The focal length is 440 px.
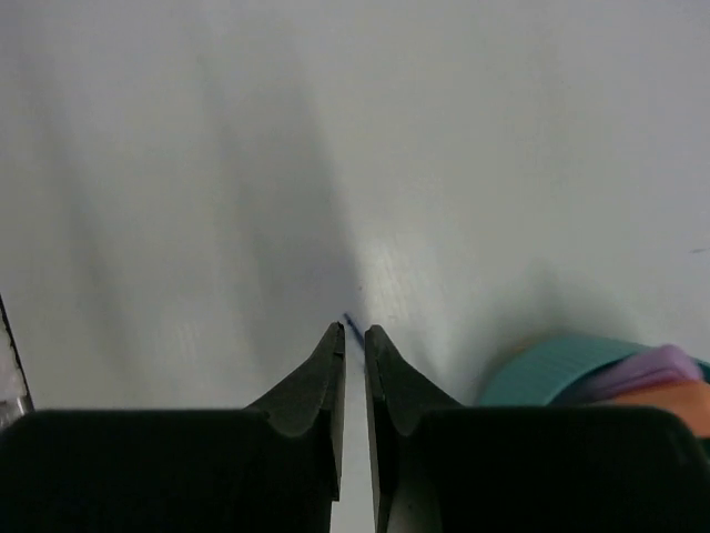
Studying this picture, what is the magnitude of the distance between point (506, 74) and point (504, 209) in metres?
0.09

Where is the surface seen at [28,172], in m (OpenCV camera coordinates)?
(-0.226, -0.067, 0.291)

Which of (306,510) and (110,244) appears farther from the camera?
(110,244)

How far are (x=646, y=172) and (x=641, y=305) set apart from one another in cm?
9.4

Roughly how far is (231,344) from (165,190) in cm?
11.4

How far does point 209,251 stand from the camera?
0.971ft

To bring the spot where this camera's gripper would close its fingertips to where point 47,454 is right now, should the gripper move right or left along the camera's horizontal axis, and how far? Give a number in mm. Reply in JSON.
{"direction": "left", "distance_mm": 21}

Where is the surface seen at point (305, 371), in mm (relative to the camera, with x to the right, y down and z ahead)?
(-13, 23, 102)

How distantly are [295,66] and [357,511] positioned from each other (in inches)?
12.20

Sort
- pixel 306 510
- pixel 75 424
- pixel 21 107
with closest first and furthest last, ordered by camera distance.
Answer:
pixel 75 424 < pixel 306 510 < pixel 21 107

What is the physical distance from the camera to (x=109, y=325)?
294 mm

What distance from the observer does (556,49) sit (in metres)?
0.30

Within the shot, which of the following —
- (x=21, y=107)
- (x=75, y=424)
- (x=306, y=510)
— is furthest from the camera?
(x=21, y=107)

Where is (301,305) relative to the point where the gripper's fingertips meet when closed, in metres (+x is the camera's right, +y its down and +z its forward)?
(-0.039, 0.002, 0.150)

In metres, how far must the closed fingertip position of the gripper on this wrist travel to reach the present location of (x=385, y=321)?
0.15

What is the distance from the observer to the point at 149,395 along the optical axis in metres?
0.30

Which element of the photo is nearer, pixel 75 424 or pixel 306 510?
pixel 75 424

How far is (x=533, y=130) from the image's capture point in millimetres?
303

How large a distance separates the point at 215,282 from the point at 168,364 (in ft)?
0.21

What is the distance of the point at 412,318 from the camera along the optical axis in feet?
0.99

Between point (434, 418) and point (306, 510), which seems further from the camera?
point (306, 510)

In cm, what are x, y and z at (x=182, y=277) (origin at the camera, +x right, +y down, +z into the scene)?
(-12.3, 0.3, 29.6)

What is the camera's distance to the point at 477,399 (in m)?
0.30

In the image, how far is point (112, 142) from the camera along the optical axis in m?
0.29

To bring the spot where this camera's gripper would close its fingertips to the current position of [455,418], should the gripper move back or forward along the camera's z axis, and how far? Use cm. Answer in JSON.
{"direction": "back", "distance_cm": 11.0}

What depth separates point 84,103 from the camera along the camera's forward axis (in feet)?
0.96

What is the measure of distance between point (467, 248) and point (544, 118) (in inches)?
4.17
